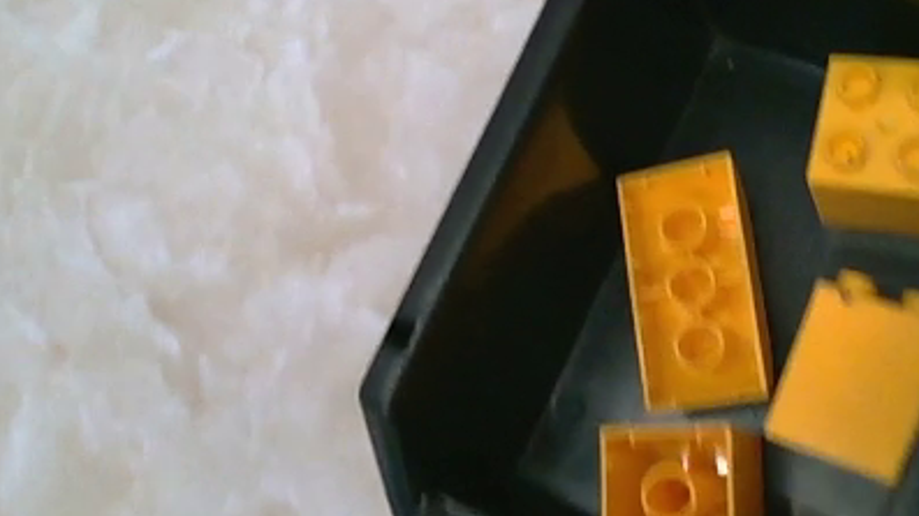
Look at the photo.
Input: Does the yellow-orange lego at pixel (688, 239) have a width above 8 cm?
A: Yes
B: No
Output: B: No
Input: With the gripper camera fixed, should the yellow-orange lego at pixel (688, 239) be shifted right or left to centre it horizontally?
A: left
B: right
Output: A: left
